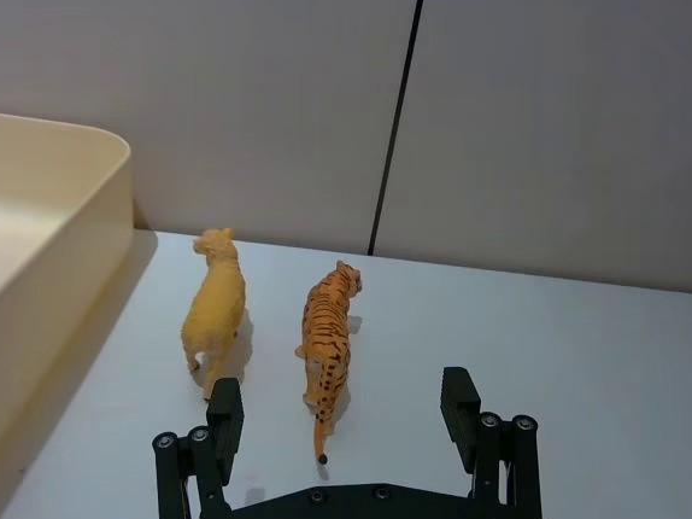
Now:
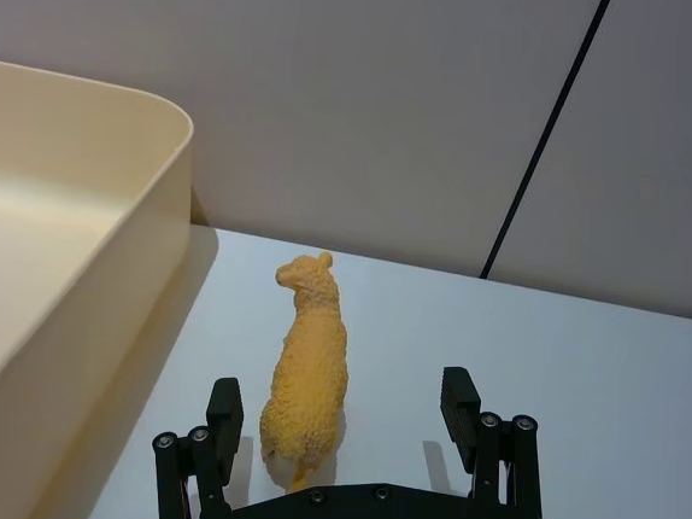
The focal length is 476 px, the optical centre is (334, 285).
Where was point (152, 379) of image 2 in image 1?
[109, 331]
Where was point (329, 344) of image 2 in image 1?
[229, 281]
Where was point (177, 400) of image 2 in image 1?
[128, 343]
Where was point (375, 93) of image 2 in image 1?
[266, 118]
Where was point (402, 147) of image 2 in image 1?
[292, 157]
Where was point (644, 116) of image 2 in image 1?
[458, 123]
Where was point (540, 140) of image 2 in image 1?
[391, 145]
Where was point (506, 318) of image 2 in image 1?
[385, 280]
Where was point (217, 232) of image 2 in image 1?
[157, 234]
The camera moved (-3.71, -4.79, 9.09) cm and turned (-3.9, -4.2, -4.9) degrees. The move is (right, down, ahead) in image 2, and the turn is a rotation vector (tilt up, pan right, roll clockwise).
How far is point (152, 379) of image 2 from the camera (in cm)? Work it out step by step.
Same point in image 1: (109, 331)
Lens distortion: small
With the camera's turn undone = (109, 331) rotated by (3.9, 4.2, 4.9) degrees = (149, 280)
Shift in y = 280 - 379 = -99 px
Pixels from centre = 280 - 285 = -5 px
Depth = (focal length * move down - pixels from centre * move ahead) / shift = (476 * (-4.79) - (-5) * 9.09) / (-99) = (-2280.04 - (-45.45)) / (-99) = -2234.59 / (-99) = 22.6 cm
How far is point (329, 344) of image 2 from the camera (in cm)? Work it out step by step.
Same point in image 1: (229, 281)
Lens distortion: small
With the camera's turn undone = (229, 281) rotated by (3.9, 4.2, 4.9) degrees = (267, 241)
Shift in y = 241 - 344 = -103 px
Pixels from centre = 241 - 285 = -44 px
Depth = (focal length * move down - pixels from centre * move ahead) / shift = (476 * (-4.79) - (-44) * 9.09) / (-103) = (-2280.04 - (-399.96)) / (-103) = -1880.08 / (-103) = 18.3 cm
